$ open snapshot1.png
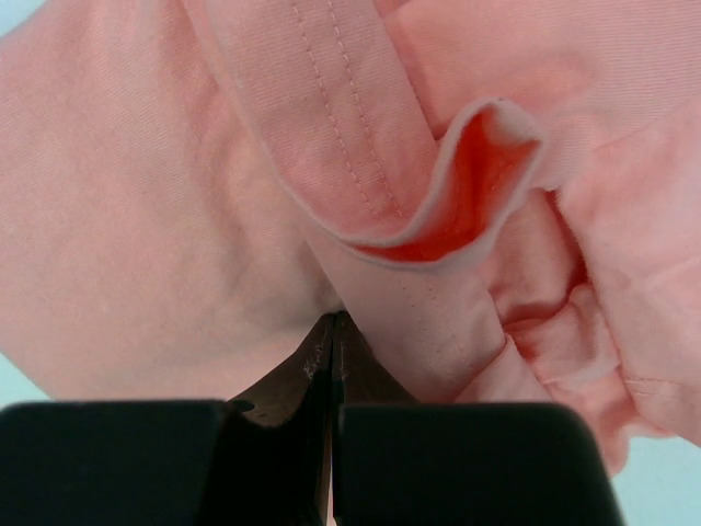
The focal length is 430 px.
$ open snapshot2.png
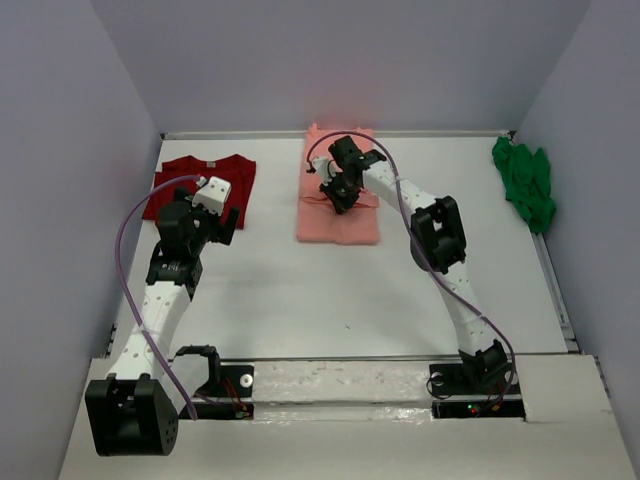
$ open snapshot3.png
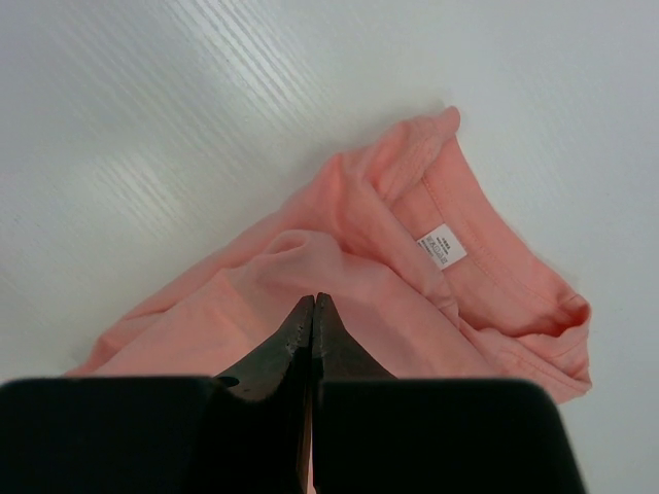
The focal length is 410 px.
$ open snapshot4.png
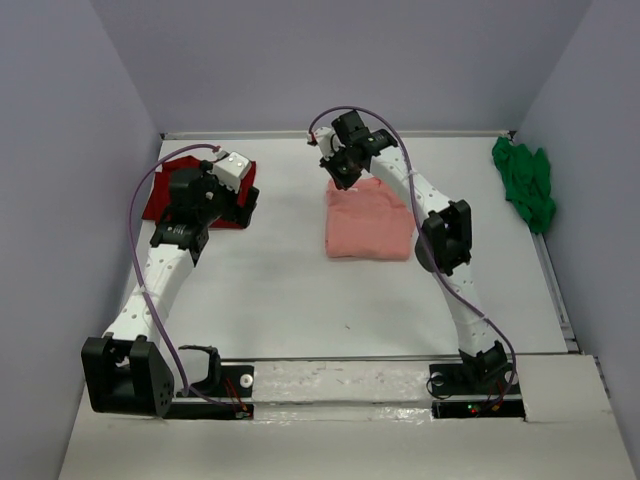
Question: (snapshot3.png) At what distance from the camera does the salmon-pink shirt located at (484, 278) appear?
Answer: About 24 centimetres.

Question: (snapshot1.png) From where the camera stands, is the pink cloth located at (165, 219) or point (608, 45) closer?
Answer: Point (608, 45).

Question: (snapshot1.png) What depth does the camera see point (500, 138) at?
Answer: Its depth is about 10 centimetres.

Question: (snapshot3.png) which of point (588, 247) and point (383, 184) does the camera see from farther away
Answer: My answer is point (588, 247).

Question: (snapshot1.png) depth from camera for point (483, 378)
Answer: The camera is 12 centimetres from point (483, 378).

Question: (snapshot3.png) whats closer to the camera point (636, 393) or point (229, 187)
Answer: Point (229, 187) is in front.

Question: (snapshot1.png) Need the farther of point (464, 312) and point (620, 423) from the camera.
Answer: point (620, 423)

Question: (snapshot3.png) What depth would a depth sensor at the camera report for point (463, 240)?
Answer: 23 centimetres, roughly.

